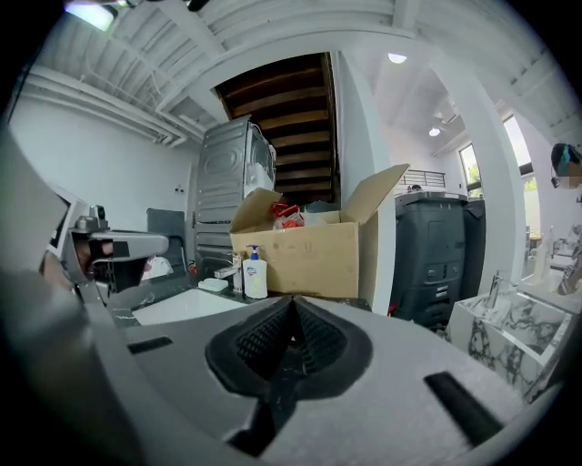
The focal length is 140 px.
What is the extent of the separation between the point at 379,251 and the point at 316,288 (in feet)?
1.22

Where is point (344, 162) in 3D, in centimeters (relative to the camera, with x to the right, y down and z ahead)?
(72.1, -92.9, 171.8)

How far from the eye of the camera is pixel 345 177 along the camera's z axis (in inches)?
69.55

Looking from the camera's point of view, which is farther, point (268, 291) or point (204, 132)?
point (204, 132)

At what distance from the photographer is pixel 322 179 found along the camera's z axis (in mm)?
2200

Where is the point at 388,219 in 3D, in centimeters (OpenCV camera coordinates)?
(47.4, -4.9, 59.1)

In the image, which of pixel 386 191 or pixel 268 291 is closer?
pixel 386 191

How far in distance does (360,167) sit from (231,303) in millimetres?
1106

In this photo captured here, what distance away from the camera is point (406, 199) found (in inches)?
27.38

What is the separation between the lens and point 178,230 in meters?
1.91

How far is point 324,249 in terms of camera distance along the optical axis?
1.491 feet

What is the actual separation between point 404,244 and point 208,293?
1089mm

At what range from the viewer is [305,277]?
1.615ft

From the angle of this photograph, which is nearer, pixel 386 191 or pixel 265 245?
pixel 386 191

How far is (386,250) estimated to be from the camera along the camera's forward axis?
592 millimetres

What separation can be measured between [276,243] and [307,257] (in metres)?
0.12

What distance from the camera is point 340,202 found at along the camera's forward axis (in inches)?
92.54

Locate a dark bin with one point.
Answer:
(436, 264)
